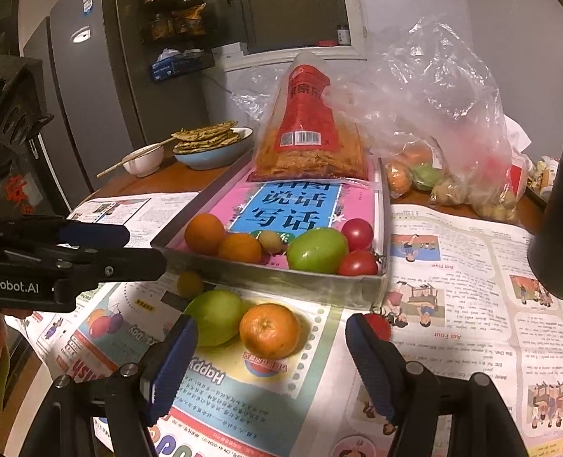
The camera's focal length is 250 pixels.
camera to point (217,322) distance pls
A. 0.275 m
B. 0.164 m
B
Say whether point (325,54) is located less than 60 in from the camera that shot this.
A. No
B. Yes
B
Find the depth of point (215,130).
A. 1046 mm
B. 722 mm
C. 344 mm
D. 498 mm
D
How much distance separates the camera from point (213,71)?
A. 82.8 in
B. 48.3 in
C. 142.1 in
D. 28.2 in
B
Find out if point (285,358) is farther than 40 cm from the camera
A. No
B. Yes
A
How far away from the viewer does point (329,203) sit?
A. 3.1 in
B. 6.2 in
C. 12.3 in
C
